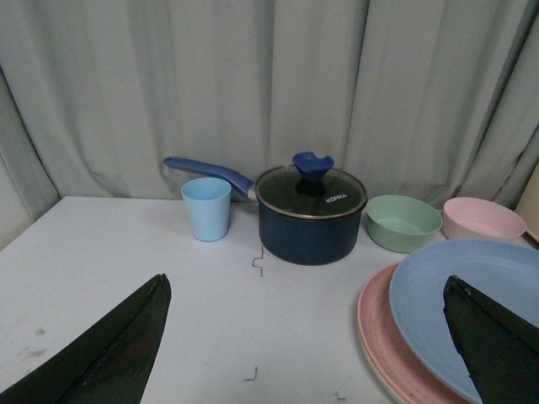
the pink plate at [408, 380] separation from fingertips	310 millimeters
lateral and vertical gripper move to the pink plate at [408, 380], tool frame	right: 132 millimeters, then down: 251 millimeters
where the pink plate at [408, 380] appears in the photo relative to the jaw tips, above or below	below
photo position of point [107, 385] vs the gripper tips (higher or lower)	lower
